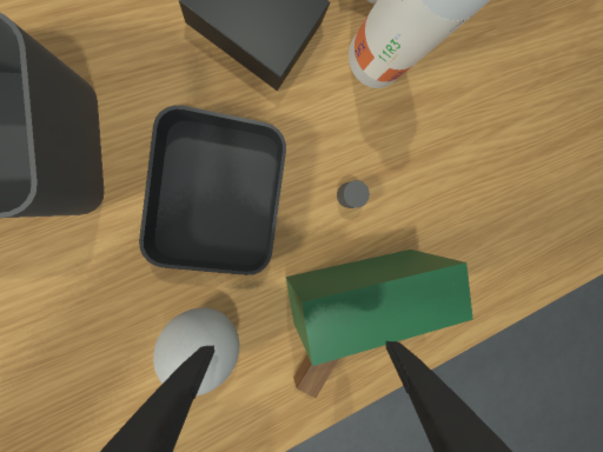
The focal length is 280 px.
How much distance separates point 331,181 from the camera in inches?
11.05

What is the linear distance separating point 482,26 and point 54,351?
53.2 cm

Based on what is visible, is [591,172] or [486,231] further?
[591,172]

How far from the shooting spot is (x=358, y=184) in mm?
265

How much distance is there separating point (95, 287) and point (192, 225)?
98mm

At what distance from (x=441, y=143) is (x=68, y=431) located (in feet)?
1.49

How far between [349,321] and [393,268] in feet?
0.22

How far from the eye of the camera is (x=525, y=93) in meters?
0.32

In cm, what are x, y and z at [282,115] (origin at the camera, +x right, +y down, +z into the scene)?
(-1.9, -10.6, 26.7)

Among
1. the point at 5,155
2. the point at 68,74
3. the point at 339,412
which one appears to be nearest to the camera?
the point at 68,74

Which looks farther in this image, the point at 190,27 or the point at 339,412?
the point at 339,412

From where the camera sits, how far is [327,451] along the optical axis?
1.05 metres

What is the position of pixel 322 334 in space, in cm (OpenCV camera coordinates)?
(1.5, 8.1, 20.5)

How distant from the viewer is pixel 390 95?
288mm

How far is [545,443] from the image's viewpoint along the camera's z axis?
127.5 cm

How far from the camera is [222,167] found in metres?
0.26

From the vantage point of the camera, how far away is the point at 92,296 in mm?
242
